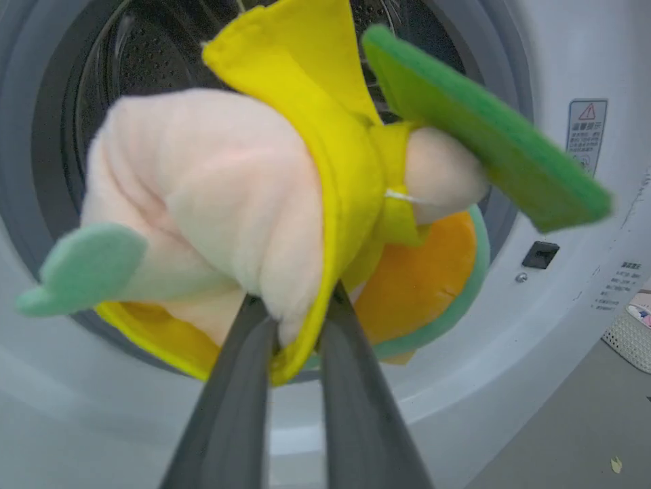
What distance is there between the point at (144,440) and the point at (556,238)?
A: 38.7 centimeters
B: 72.9 centimeters
Answer: A: 38.7 centimeters
Tell me which of the point at (417,393) and the point at (426,257) sits nearer to the lens.
A: the point at (417,393)
B: the point at (426,257)
Answer: B: the point at (426,257)
If I'm looking through this camera, how far away is the point at (589,468)?
A: 136.4 centimeters
B: 67.9 centimeters
C: 33.8 centimeters
Answer: B: 67.9 centimeters
the depth at the point at (534,388)?
A: 32.6 centimeters
B: 21.0 centimeters
Answer: A: 32.6 centimeters
Estimate the camera's range to the point at (592,322).
A: 19.6 centimeters
B: 28.8 centimeters
Answer: B: 28.8 centimeters
What's the distance to the point at (556,238) from the camera position?
A: 26.0 centimeters
B: 6.3 centimeters
C: 12.8 centimeters
D: 52.7 centimeters
Answer: A: 26.0 centimeters
